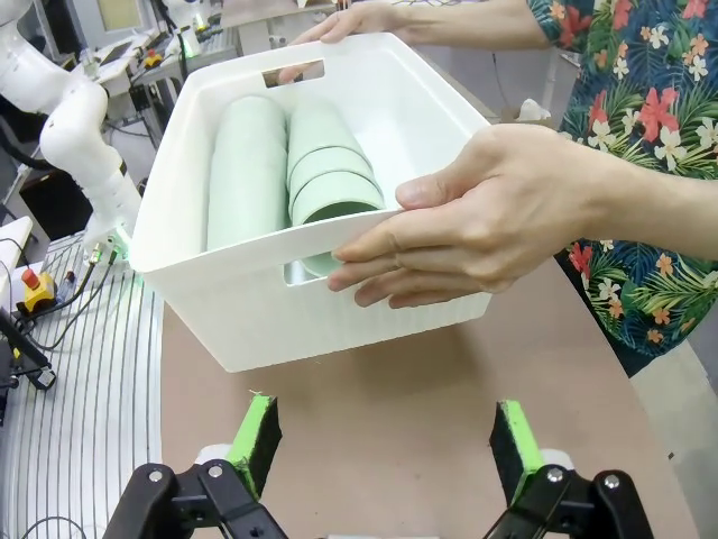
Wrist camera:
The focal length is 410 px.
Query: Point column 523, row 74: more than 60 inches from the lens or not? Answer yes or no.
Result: Yes
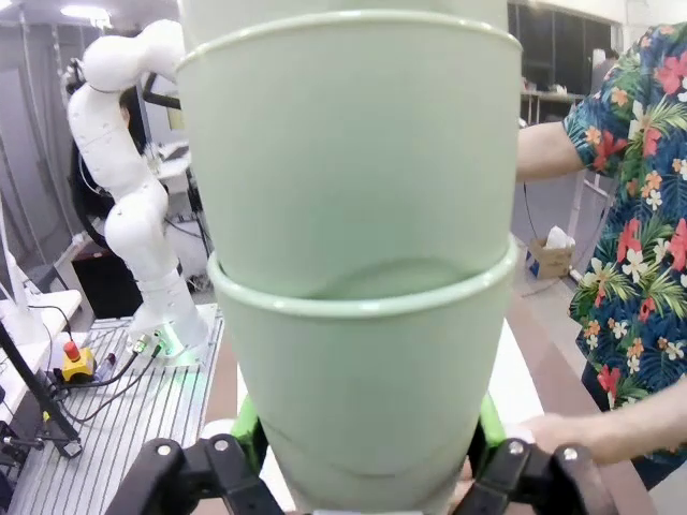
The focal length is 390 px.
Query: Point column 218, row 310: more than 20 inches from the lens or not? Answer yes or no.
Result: Yes
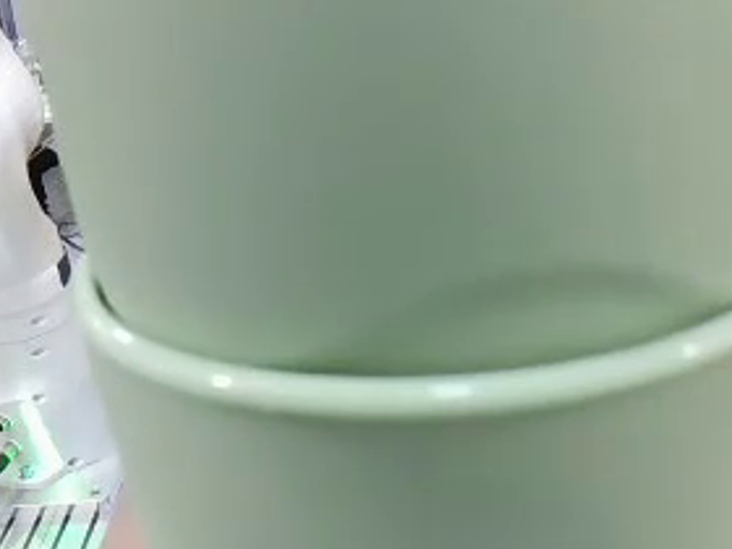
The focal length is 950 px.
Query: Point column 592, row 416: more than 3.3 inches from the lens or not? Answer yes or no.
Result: No
